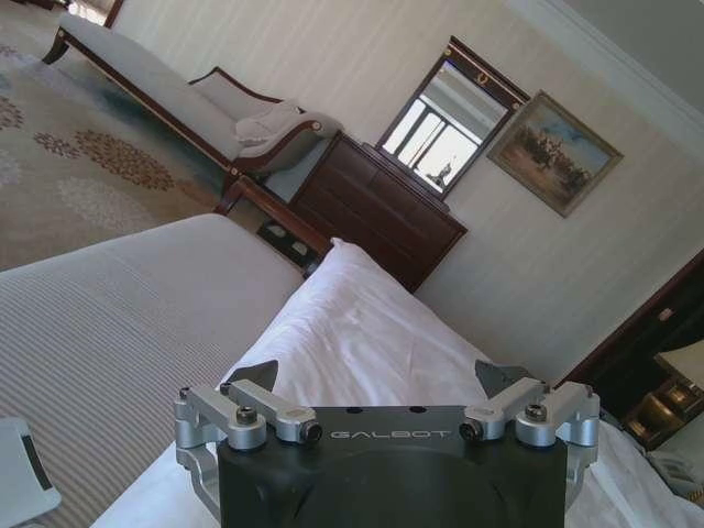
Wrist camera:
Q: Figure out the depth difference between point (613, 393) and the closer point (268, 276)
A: 1.93 m
